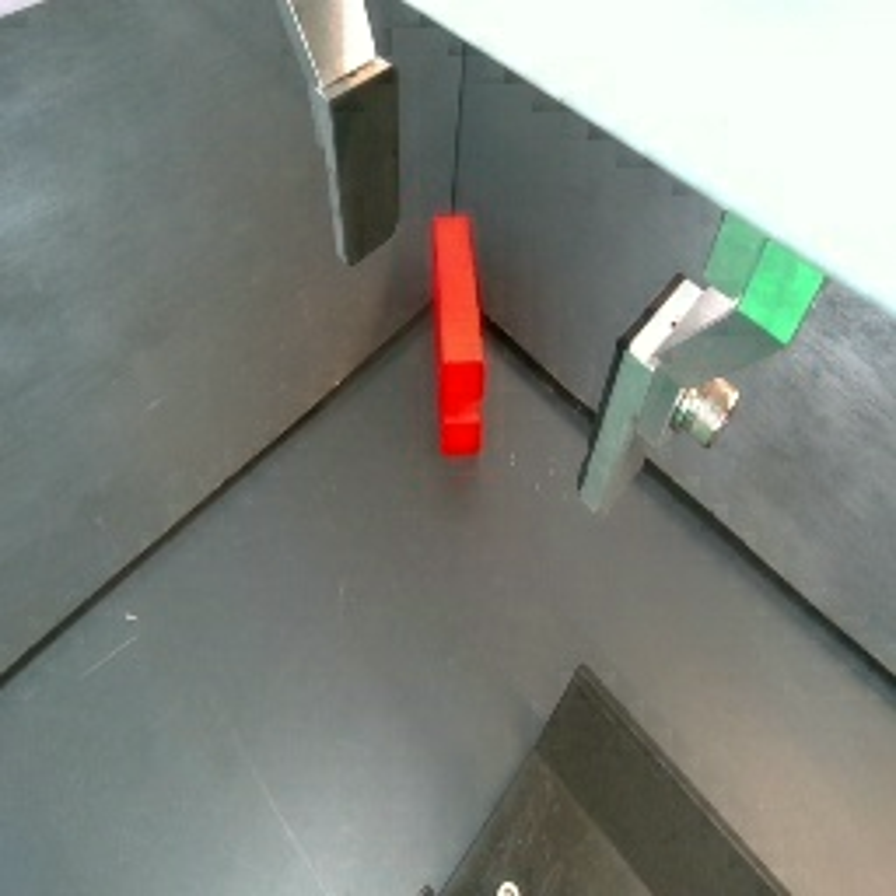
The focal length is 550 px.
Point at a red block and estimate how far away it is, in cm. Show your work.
Location: (456, 285)
Opposite edges: (435, 336), (481, 334)
Span in pixels = √((481 − 435)² + (336 − 334)²) = 46 px
True span ≈ 2.5 cm
Depth = focal length × true span ÷ span in pixels = 550 × 2.5 ÷ 46 = 29.9 cm
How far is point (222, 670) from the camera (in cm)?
28.7
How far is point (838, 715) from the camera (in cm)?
27.6
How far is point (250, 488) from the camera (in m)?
0.34
